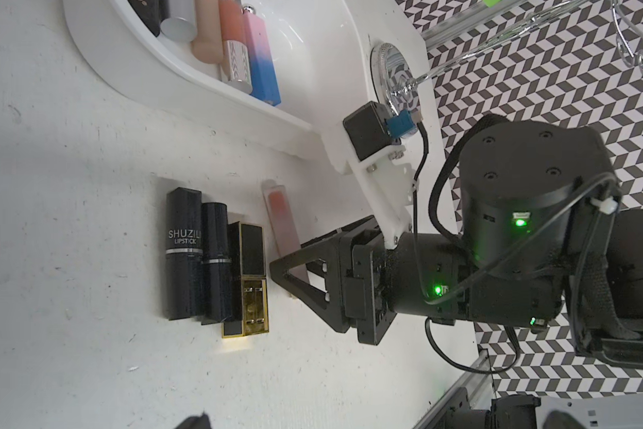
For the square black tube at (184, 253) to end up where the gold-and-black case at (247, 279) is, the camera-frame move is 31 millimetres to the right, 20 millimetres down and 30 millimetres forward.
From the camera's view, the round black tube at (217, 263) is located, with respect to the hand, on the left.
